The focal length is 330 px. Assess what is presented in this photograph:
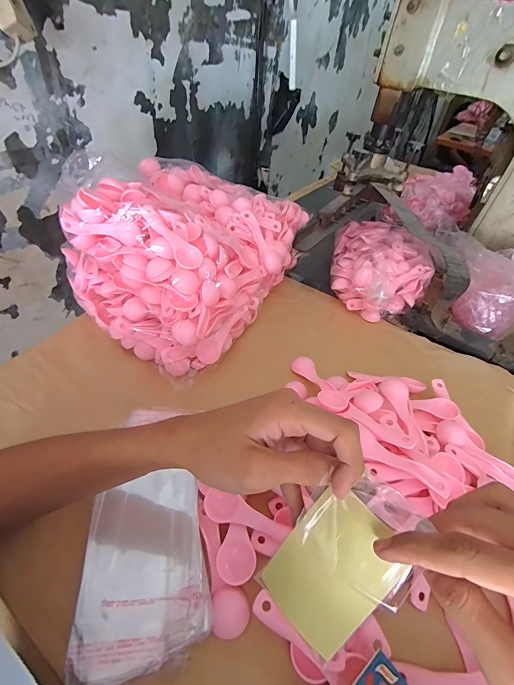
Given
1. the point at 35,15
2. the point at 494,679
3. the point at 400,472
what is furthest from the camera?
the point at 35,15

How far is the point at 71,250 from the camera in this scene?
520 mm

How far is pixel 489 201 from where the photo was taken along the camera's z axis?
662 mm

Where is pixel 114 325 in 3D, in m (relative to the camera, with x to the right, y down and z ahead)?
(-0.206, -0.025, 0.474)

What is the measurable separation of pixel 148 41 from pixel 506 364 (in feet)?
3.88

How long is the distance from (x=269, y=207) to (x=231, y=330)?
0.835 feet

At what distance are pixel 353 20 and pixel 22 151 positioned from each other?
1.80 m

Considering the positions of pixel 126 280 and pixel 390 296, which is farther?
pixel 390 296

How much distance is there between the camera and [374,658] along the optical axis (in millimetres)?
255

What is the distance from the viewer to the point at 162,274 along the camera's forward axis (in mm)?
424

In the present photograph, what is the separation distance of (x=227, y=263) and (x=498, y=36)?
599mm

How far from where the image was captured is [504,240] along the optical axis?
0.68m

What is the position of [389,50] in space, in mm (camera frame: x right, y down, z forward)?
(253, -559, 628)

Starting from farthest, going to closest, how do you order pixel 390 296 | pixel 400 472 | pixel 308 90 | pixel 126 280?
pixel 308 90 > pixel 390 296 > pixel 126 280 > pixel 400 472

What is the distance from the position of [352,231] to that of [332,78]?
4.990 feet

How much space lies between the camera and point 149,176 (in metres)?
0.60

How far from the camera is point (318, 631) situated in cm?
20.1

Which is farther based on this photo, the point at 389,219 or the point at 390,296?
the point at 389,219

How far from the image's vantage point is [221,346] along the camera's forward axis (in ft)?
1.56

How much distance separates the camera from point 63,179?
0.46 metres

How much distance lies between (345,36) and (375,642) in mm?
2306

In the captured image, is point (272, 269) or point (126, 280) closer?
point (126, 280)

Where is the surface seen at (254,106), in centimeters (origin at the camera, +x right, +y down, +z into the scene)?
(-1.2, -96.5, 133.9)
